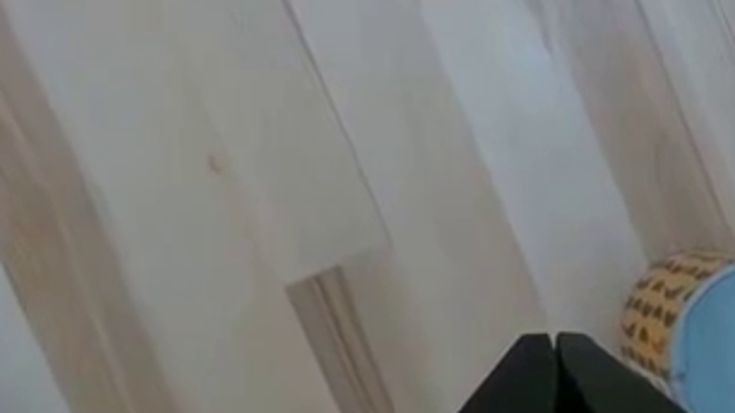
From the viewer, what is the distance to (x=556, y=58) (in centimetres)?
29.4

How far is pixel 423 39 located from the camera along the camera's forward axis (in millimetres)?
297

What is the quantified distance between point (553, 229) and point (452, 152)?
0.049 m

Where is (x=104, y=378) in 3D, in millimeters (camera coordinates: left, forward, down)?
(97, 303, 64)

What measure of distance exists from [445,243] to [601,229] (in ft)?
0.201

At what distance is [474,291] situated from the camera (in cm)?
29.6

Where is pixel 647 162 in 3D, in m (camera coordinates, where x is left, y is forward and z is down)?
(-0.110, 0.292, -0.018)

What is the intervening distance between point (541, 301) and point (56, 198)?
0.185 metres

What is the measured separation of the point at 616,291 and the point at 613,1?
0.371 feet

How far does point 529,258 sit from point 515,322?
0.026 meters

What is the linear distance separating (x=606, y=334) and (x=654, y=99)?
94 millimetres

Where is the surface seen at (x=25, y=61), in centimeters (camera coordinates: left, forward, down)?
(12.3, 30.6, -5.3)

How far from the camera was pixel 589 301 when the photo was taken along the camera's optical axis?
0.293 metres

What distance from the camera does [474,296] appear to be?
0.295 meters

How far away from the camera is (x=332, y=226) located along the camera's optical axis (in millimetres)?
299

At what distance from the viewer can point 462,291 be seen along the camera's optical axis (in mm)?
296

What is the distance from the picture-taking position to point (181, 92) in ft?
0.992

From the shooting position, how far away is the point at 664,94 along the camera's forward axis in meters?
0.292
